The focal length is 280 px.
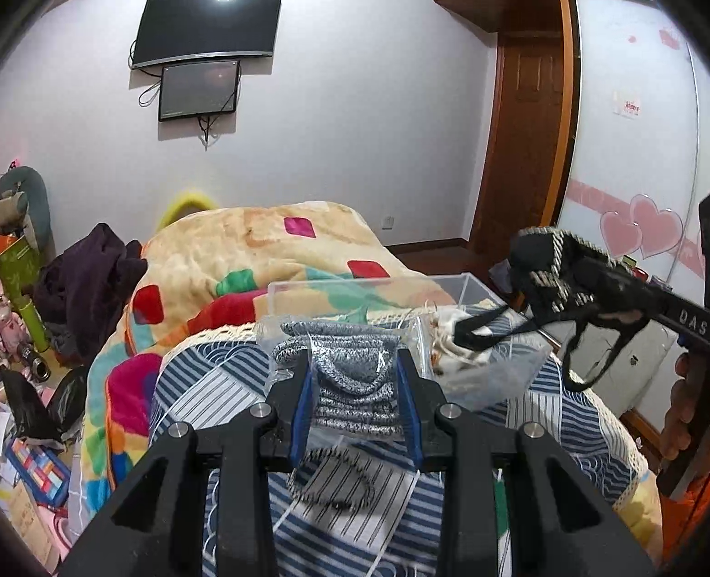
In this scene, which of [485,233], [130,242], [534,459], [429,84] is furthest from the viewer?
[485,233]

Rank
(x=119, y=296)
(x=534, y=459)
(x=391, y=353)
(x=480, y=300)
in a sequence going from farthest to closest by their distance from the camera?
1. (x=119, y=296)
2. (x=480, y=300)
3. (x=391, y=353)
4. (x=534, y=459)

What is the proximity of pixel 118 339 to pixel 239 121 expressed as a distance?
120.9 centimetres

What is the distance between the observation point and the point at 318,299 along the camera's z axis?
312mm

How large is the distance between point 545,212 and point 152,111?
6.470 ft

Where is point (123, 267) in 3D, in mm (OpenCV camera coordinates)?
(-545, -49, 495)

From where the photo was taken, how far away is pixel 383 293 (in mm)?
333

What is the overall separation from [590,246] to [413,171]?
1887mm

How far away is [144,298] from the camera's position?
1.596 ft

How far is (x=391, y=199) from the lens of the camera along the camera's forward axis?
1.877 m

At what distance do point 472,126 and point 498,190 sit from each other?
1.871 feet

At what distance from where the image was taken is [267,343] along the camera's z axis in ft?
0.450

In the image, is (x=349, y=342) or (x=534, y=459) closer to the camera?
(x=534, y=459)

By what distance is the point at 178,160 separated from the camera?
1.101 metres

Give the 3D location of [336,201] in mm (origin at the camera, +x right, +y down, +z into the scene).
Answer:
(-116, -534, 1676)

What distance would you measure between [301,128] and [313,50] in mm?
486

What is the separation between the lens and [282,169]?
1.415m

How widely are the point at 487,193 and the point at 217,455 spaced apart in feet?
7.992

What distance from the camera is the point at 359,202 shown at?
69.27 inches

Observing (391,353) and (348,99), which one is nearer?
(391,353)

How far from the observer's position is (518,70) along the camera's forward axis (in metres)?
1.400

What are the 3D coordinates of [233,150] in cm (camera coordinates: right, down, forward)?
(-63.0, -71.2, 122.7)

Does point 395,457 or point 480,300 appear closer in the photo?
point 395,457
